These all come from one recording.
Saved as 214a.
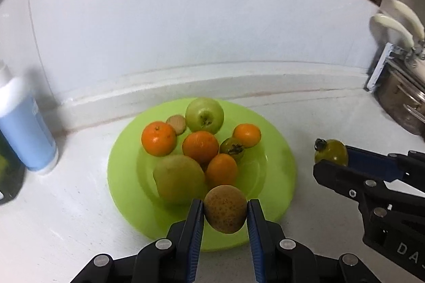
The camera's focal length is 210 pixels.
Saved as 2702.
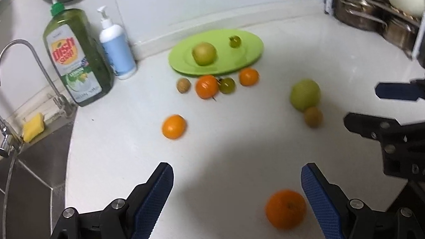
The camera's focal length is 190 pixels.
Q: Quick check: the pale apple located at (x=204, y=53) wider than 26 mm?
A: yep
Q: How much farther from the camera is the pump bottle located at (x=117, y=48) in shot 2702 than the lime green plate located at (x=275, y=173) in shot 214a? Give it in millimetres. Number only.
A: 115
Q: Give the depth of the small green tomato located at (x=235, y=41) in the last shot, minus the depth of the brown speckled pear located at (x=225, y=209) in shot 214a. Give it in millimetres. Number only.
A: 330
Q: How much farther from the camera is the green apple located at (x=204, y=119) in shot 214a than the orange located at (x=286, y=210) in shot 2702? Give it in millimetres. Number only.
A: 93
